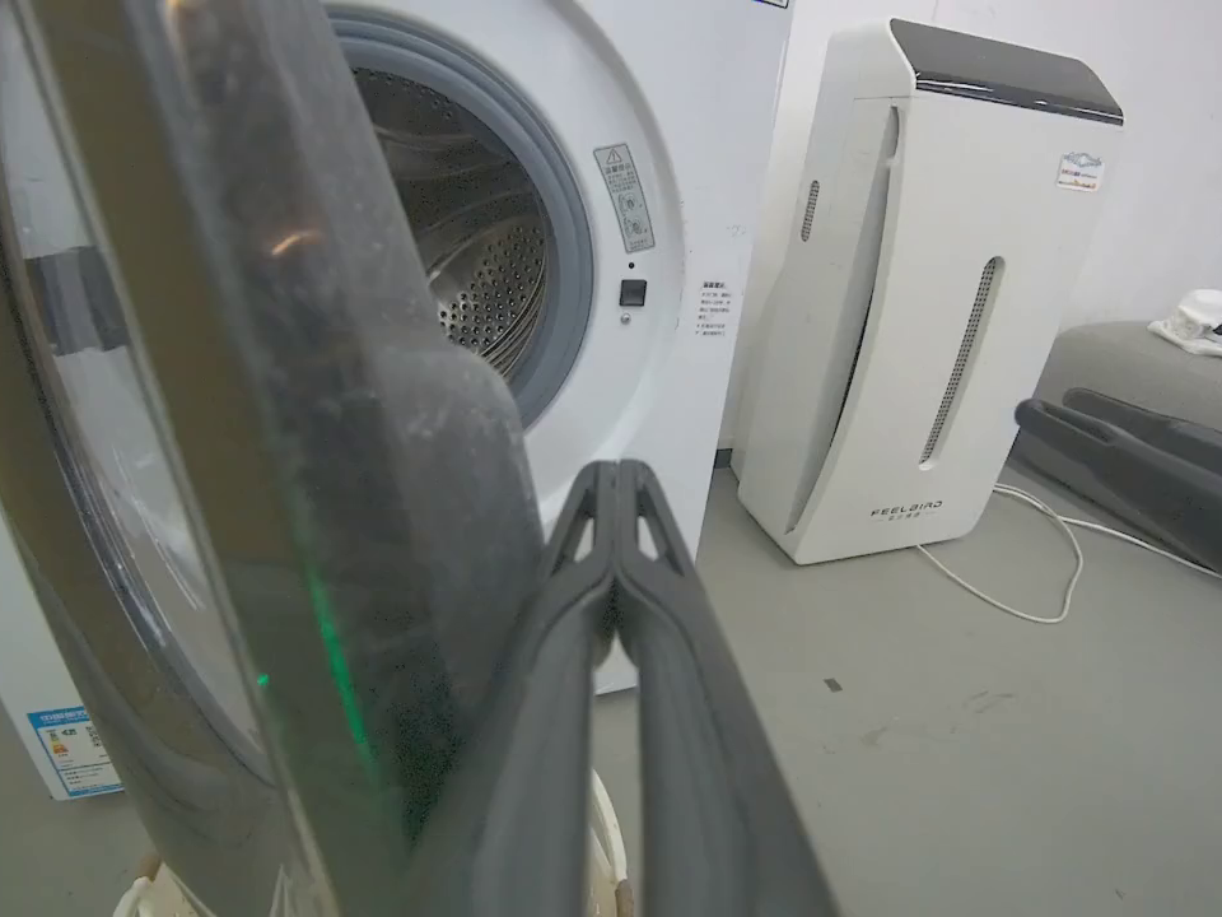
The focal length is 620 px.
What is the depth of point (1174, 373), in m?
1.105
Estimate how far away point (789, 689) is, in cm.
76.8
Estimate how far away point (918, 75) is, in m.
0.689
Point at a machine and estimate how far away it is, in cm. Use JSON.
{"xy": [965, 135], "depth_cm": 72.5}
